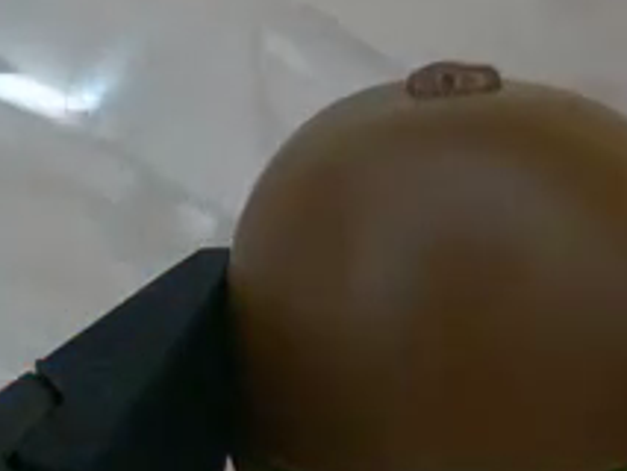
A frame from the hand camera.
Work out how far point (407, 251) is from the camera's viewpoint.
roughly 3.3 inches

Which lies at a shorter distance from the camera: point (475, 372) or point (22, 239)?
point (475, 372)

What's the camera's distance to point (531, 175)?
roughly 3.4 inches

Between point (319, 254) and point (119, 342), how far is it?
roughly 0.7 inches

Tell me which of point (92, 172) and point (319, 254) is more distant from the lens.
point (92, 172)

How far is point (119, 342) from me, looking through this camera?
roughly 3.4 inches

